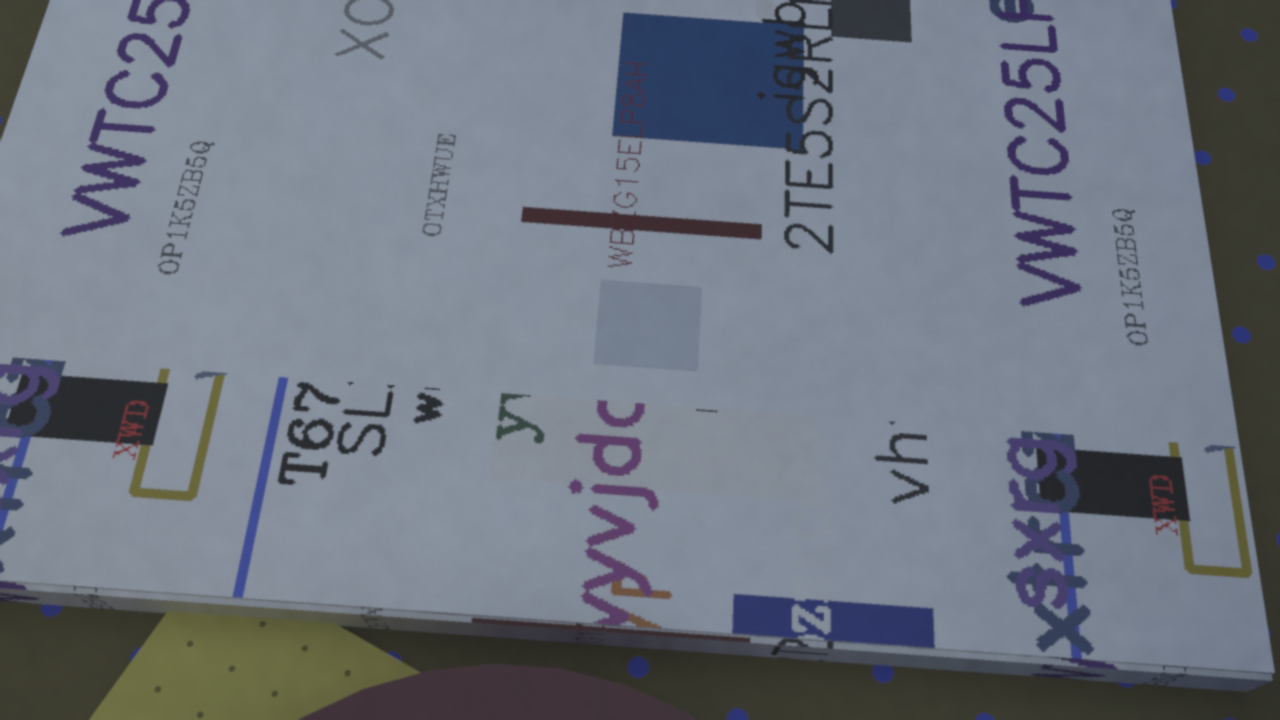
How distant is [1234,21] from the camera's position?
0.268 metres

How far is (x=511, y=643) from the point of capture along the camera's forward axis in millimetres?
205

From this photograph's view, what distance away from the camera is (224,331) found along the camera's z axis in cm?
21.7

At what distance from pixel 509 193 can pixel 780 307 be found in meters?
0.054

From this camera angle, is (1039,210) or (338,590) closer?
(338,590)

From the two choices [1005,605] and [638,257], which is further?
[638,257]

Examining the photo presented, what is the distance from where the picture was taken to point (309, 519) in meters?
0.203

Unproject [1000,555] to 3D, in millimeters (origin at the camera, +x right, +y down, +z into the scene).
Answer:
(58, 32, 204)

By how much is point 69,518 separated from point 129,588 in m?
0.016

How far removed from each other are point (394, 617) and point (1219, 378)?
0.479ft

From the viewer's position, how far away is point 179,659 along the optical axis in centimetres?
20.1

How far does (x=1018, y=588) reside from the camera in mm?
202

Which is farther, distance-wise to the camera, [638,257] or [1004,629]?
[638,257]

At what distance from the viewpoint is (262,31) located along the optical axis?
0.807 feet

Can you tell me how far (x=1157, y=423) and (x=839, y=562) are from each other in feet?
0.202

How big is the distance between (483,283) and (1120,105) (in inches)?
5.04

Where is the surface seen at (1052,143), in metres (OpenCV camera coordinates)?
(0.079, -0.041, 0.241)

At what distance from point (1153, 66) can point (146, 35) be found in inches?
7.77

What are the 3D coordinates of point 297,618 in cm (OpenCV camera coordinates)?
(-5.5, 4.2, 20.3)

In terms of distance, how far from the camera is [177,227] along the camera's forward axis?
0.226 m

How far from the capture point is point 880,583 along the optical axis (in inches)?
7.94
